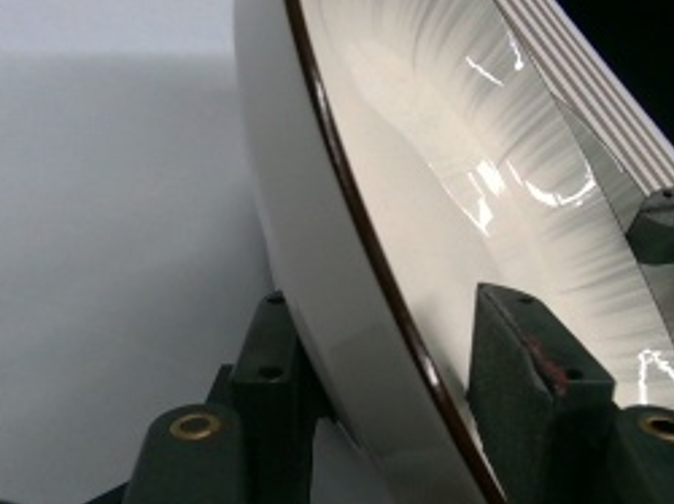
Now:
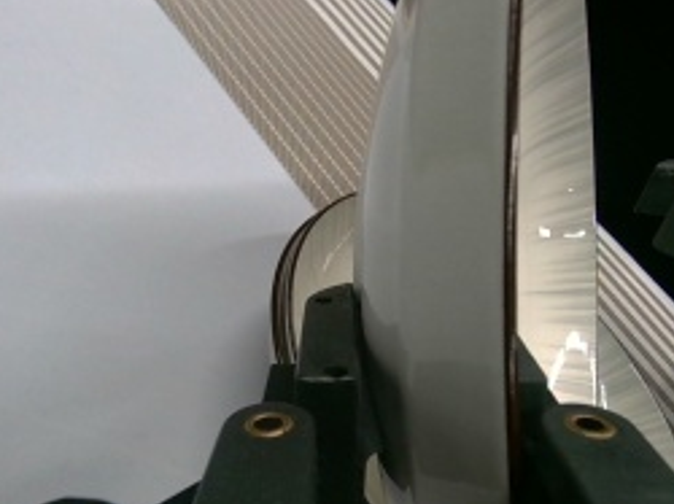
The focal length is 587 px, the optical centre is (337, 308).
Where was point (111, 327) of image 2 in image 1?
[73, 179]
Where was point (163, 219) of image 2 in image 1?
[138, 54]
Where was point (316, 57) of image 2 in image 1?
out of view
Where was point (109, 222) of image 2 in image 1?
[69, 52]
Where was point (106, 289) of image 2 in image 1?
[66, 134]
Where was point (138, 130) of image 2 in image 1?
out of view
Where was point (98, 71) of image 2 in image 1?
out of view
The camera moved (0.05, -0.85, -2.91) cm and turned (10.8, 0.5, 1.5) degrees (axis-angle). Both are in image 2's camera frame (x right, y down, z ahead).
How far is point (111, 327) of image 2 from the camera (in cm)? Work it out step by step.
Match in image 1: (73, 179)
Lens distortion: small
Without the rotation = (73, 179) rotated by (-10.8, -0.5, -1.5) degrees = (71, 298)
Disparity in x = 71 - 111 = -40 px
Pixels from centre = 71 - 337 = -266 px
Depth = (focal length * move right - pixels from centre * move ahead) / disparity = (587 * 0.05 - (-266) * (-2.91)) / (-40) = (29.35 - 774.06) / (-40) = -744.71 / (-40) = 18.6 cm
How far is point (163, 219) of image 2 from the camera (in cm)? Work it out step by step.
Match in image 1: (138, 54)
Lens distortion: small
Without the rotation = (138, 54) rotated by (-10.8, -0.5, -1.5) degrees = (139, 181)
Disparity in y = 181 - 219 = -38 px
Pixels from centre = 181 - 308 = -127 px
Depth = (focal length * move down - pixels from centre * move ahead) / disparity = (587 * (-0.85) - (-127) * (-2.91)) / (-38) = (-498.95 - 369.57) / (-38) = -868.52 / (-38) = 22.9 cm
